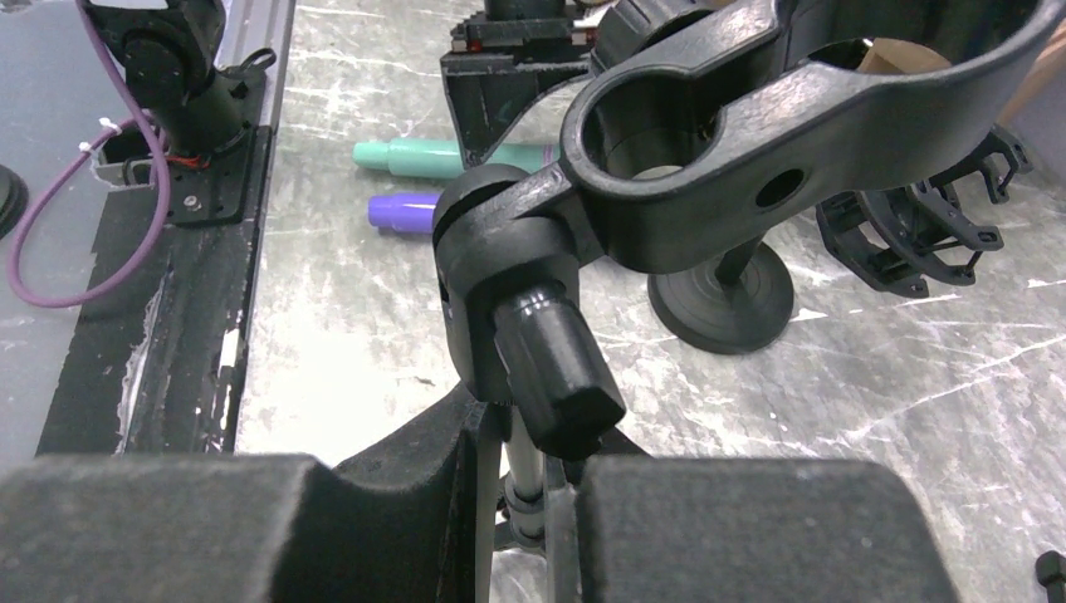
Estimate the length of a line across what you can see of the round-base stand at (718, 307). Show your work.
True span ≈ 10.5 cm
Opposite edges: (665, 326), (791, 283)
Span in the image = √((791 - 665)² + (326 - 283)²) = 133 px
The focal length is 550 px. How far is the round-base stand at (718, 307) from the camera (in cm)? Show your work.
Depth = focal length · true span / span in the image = 550 · 10.5 / 133 = 43.4 cm
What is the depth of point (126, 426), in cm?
36.1
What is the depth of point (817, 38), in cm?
7.8
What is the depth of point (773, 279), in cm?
41.5
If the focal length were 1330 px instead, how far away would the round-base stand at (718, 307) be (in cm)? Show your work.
Depth = focal length · true span / span in the image = 1330 · 10.5 / 133 = 105.0 cm
